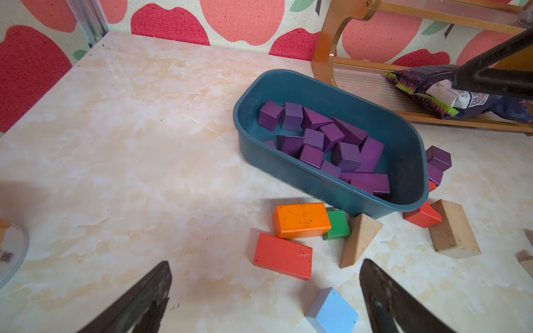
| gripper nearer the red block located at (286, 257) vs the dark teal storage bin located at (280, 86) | The red block |
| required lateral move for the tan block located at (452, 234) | Right |
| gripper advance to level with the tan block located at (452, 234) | 10.1 cm |
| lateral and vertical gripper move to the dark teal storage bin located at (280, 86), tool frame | 2.8 cm right, 5.4 cm up |
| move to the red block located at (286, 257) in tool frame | 2.4 cm right, 8.3 cm down, 7.0 cm forward |
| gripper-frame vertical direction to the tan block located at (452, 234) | Down |
